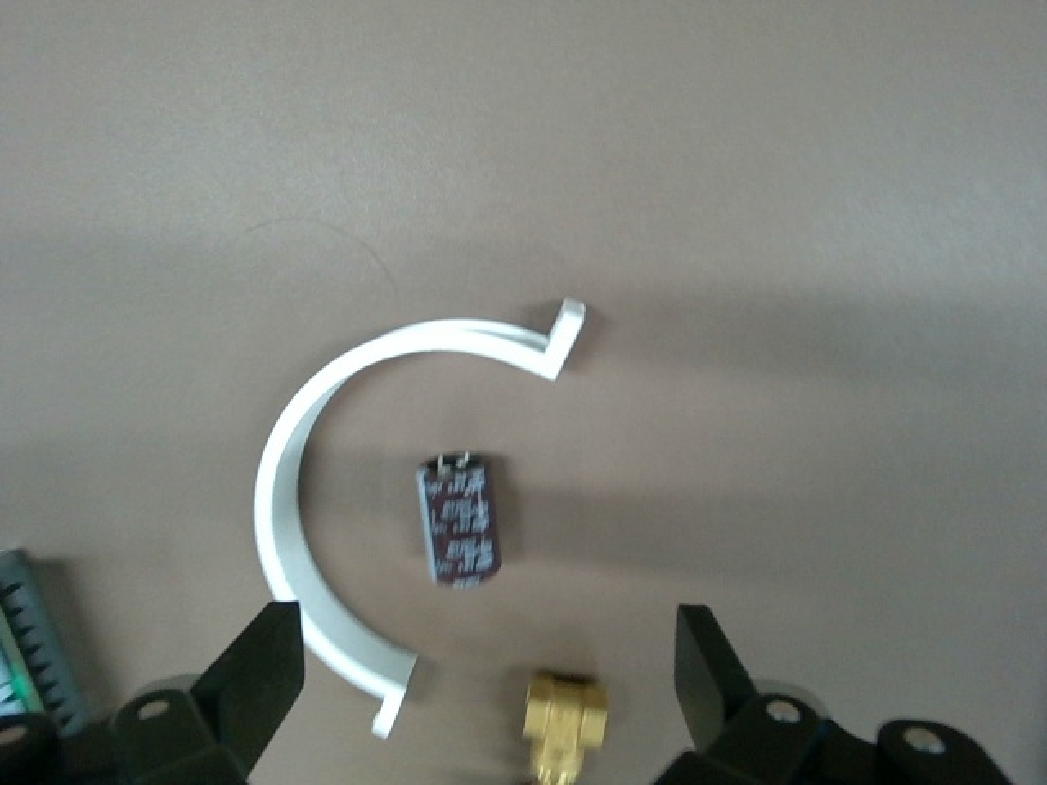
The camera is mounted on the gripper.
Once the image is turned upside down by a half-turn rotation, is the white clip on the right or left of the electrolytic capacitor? right
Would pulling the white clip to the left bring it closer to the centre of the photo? no
